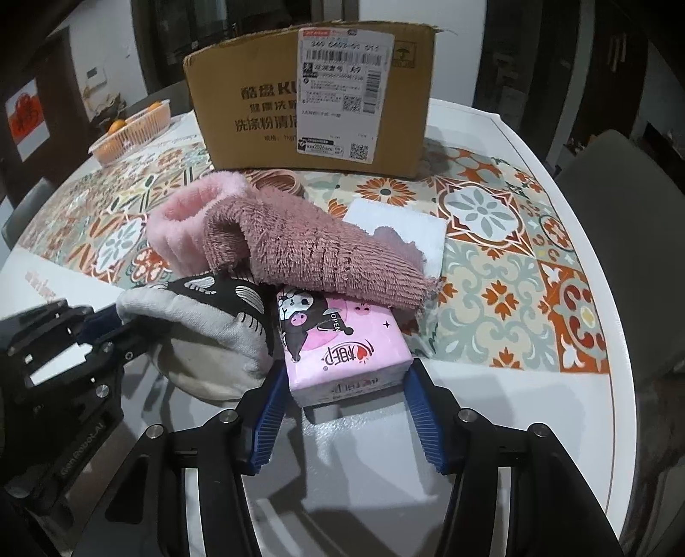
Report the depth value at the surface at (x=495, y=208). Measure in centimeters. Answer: 21.0 cm.
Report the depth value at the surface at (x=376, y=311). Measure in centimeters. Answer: 11.6 cm.
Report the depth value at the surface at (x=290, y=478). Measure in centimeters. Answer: 10.2 cm.
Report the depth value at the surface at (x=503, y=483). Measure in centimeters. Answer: 9.3 cm.
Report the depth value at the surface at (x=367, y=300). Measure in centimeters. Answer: 11.8 cm.
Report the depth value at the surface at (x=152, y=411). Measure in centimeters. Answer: 11.5 cm.
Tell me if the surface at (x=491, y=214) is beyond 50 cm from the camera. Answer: Nope.
